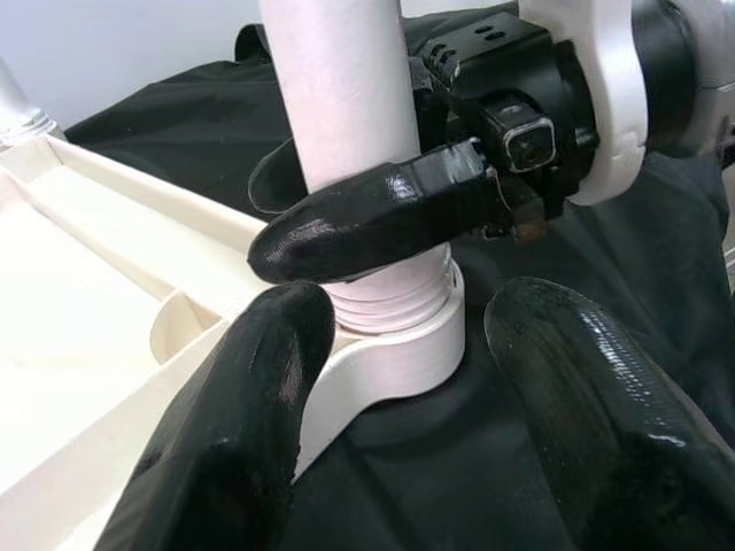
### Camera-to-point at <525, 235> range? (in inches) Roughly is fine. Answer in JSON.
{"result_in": 5}

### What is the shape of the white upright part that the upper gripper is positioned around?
It is cylindrical.

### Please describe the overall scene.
The photo shows a white plastic structure with a shallow, ribbed panel and an upright cylindrical post at its rounded corner, resting on or near dark fabric. A black and white robotic gripper with dark fingers is positioned around the post. Two more dark, rounded fingers extend into view from the bottom of the image.

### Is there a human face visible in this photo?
No, there is none.

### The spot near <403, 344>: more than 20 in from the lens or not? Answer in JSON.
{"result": false}

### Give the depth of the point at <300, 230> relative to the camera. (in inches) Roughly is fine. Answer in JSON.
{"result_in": 5}

